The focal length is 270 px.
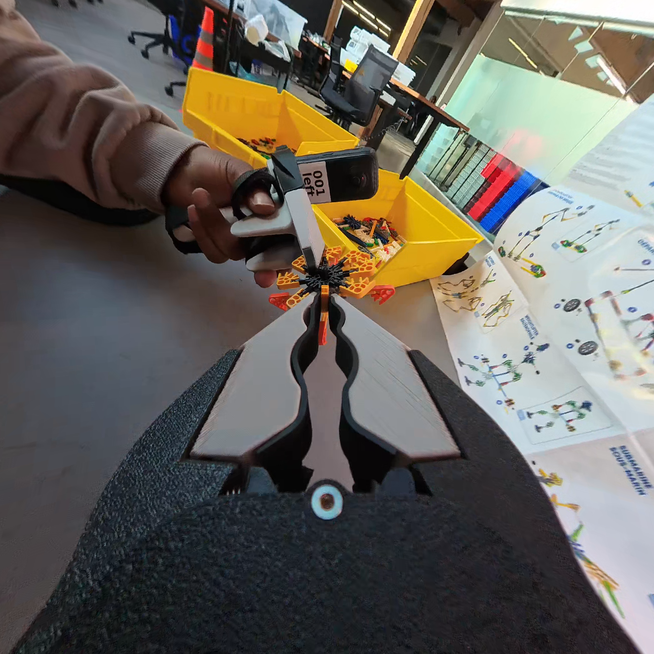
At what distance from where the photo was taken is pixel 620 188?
35.6 cm

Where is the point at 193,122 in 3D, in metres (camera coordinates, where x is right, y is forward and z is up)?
(-0.217, 0.445, 0.332)

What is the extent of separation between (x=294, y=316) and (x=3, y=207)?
318 mm

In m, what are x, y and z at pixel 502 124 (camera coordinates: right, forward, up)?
(2.687, 4.191, 3.098)

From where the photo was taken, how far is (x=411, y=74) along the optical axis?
318.0cm

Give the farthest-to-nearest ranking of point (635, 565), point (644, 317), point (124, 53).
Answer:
point (124, 53), point (644, 317), point (635, 565)

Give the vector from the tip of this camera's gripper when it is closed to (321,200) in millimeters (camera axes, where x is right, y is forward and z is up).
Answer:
(-6, 137, 119)

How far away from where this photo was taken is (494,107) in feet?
14.126

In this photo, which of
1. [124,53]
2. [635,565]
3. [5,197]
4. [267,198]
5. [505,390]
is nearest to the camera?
[267,198]

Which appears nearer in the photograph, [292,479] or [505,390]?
[292,479]

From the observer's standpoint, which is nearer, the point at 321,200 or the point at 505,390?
the point at 321,200

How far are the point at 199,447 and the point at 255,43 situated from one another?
2766 millimetres

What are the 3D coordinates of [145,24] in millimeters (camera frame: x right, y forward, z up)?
(-2349, 3560, 3931)

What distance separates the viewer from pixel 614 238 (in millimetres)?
327

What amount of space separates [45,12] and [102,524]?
14.808 feet

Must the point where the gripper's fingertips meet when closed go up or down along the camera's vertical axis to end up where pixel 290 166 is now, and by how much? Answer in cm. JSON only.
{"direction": "up", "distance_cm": 10.1}

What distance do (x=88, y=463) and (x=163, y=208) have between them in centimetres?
21.6

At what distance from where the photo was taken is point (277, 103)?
2.033ft

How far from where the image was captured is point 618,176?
364 mm

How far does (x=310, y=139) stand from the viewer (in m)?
0.641

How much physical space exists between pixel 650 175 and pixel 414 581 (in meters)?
0.525

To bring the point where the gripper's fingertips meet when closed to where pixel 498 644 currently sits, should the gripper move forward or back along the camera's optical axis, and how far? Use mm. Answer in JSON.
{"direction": "back", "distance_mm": 115}

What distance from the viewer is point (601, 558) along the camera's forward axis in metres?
0.232

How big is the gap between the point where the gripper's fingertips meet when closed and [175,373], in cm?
14.1

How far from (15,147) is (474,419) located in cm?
38.3

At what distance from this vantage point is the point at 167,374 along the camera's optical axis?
0.210 m
